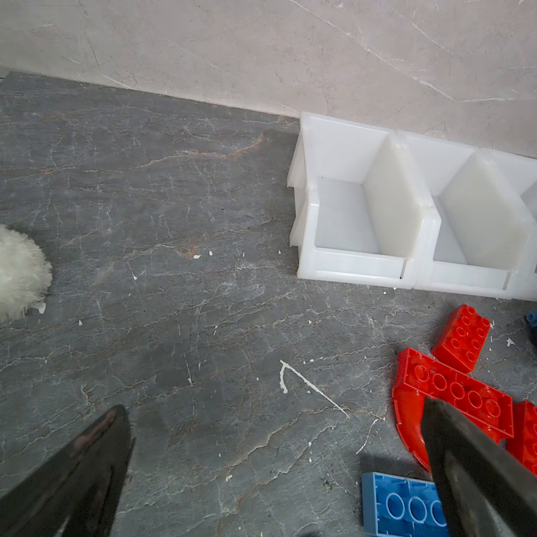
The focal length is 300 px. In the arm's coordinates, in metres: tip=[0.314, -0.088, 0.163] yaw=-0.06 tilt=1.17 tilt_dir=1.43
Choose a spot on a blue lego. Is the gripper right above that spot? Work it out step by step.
Blue lego: at (402, 506)
Where the gripper would land: (236, 481)
Error right in the picture ≈ 0.109 m
Error up in the picture ≈ -0.013 m
Picture right, in the arm's axes = (cos(yaw), sin(yaw)) = (cos(-0.06), sin(-0.06)) = (0.998, -0.060)
Picture up, in the arm's axes = (-sin(yaw), cos(yaw)) = (0.060, 0.998)
Move = error right × picture right + error up × picture up = 0.109 × (0.998, -0.060) + (-0.013) × (0.060, 0.998) = (0.108, -0.020) m
Target = tip + move = (0.314, -0.088) + (0.108, -0.020) = (0.422, -0.108) m
Length of the move = √(0.108² + (-0.020)²) = 0.110 m
Lined up (within 0.02 m)? 0.110 ≥ 0.02, so no
